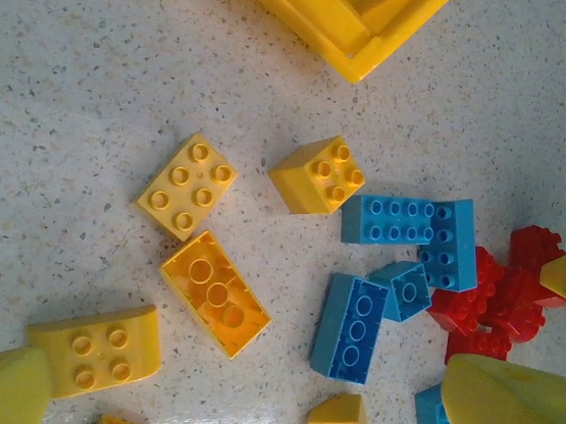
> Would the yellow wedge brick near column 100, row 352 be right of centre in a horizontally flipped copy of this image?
yes
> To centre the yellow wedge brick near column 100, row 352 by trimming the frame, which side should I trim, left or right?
right
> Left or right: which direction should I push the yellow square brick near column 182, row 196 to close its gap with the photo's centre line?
right
